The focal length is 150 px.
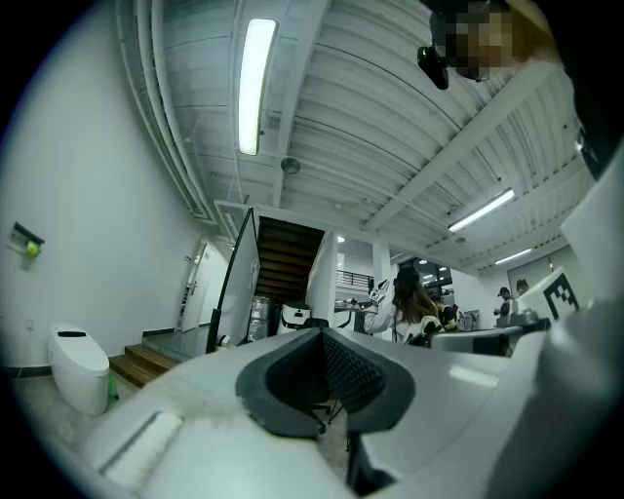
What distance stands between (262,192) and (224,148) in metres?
0.879

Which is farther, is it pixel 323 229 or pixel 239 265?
pixel 323 229

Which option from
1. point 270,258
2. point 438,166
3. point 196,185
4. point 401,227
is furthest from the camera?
point 270,258

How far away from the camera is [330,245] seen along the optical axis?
2.722 meters

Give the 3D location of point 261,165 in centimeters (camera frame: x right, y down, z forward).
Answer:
(-69.9, -115.5, 175.0)

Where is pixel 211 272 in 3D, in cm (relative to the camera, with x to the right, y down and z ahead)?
(-281.3, 58.0, 353.4)

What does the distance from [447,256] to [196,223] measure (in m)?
6.104

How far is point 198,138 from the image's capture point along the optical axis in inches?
52.17

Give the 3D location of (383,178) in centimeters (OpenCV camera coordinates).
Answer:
(92.8, -96.9, 174.7)

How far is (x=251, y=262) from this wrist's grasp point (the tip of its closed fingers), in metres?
1.135

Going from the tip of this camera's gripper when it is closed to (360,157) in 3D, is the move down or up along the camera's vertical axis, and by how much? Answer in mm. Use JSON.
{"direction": "up", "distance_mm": 1160}

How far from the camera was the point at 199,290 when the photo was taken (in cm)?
302.8

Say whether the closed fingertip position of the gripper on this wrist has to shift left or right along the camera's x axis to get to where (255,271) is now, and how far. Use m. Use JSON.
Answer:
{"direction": "left", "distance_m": 0.621}

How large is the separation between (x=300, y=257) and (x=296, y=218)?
1.122 meters

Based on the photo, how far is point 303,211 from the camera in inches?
93.32

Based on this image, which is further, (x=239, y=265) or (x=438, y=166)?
(x=438, y=166)

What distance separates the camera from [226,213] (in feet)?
7.725

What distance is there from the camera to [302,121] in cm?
120.8

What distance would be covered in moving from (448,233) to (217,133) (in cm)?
426.3

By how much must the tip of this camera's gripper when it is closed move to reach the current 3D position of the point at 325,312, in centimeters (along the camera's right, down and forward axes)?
(16.5, 90.5, 209.2)

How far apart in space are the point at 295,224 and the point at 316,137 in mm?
1613

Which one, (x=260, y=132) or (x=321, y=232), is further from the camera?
(x=321, y=232)

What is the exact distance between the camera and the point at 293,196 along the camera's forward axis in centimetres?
224.2

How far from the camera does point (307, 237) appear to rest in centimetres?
298.5

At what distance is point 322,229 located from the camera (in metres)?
2.565

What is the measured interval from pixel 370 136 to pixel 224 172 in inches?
79.51

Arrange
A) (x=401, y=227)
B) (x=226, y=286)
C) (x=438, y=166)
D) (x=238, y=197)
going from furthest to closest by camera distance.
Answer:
(x=401, y=227), (x=238, y=197), (x=438, y=166), (x=226, y=286)
